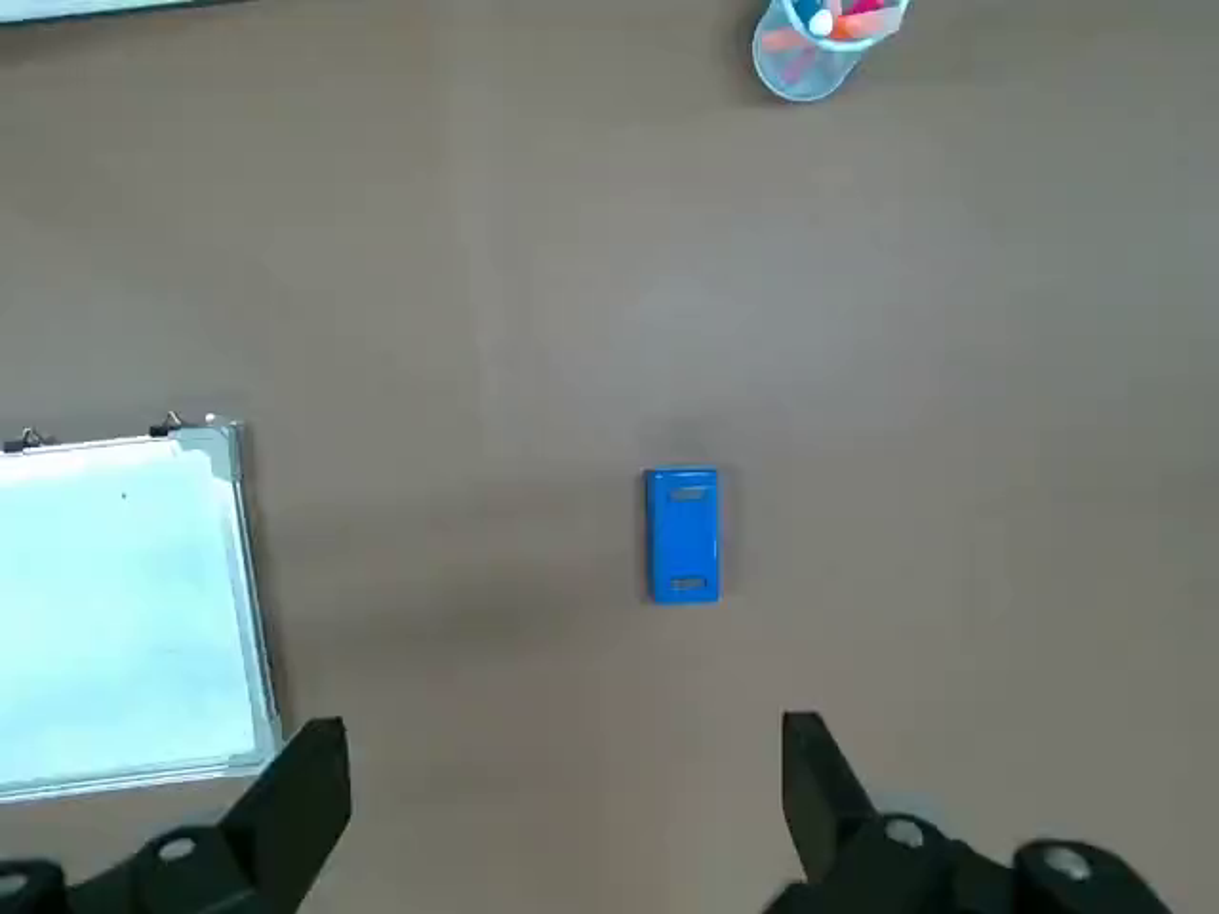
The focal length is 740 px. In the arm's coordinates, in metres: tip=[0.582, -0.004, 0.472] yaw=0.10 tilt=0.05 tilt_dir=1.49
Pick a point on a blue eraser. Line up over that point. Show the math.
Blue eraser: at (682, 494)
Where the gripper would land: (599, 489)
Offset right in the image ≈ 0.067 m
Offset up in the image ≈ -0.002 m
Image right, in the arm's axes = (cos(yaw), sin(yaw)) = (cos(0.10), sin(0.10)) = (0.995, 0.100)
Image up, in the arm's axes = (-sin(yaw), cos(yaw)) = (-0.100, 0.995)
Move = offset right × image right + offset up × image up = 0.067 × (0.995, 0.100) + (-0.002) × (-0.100, 0.995) = (0.067, 0.005) m
Goal = tip + move = (0.582, -0.004) + (0.067, 0.005) = (0.649, 0.001) m
Length of the move = √(0.067² + 0.005²) = 0.067 m
Already lined up (within 0.02 m)? 0.067 ≥ 0.02, so no
